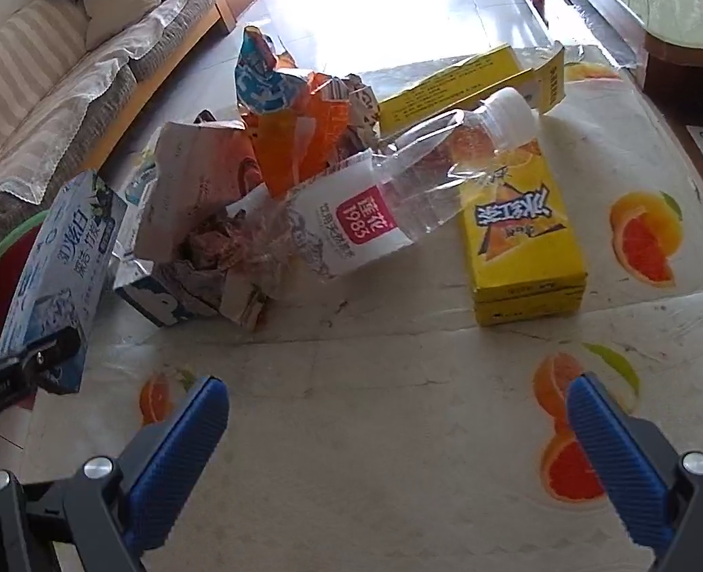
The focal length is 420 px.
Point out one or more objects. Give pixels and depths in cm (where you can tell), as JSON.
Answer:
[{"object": "flat yellow drink box", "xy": [524, 248], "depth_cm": 18.8}, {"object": "tabletop", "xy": [402, 513], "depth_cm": 17.5}, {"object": "clear plastic bottle", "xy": [402, 194]}]

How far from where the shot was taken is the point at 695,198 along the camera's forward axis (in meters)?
0.20

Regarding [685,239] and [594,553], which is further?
[685,239]

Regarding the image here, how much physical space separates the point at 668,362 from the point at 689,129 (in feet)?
1.72

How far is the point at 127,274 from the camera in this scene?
0.807 ft

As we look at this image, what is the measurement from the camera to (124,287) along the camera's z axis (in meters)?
0.24

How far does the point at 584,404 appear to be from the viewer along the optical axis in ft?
0.30

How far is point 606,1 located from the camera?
1.667ft

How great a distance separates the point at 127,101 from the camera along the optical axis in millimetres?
1296

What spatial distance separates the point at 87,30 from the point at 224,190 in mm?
2221

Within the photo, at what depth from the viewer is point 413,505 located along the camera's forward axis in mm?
176

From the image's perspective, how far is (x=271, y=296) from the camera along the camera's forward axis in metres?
0.24

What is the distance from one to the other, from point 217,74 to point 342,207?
1828 mm

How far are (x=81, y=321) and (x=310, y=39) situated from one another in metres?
1.74

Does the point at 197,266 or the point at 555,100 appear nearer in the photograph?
the point at 197,266

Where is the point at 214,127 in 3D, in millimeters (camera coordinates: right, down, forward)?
(-79, -87, 213)

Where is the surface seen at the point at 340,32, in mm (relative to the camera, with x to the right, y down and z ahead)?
(-72, -1073, 1544)

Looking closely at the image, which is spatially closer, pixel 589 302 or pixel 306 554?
pixel 306 554
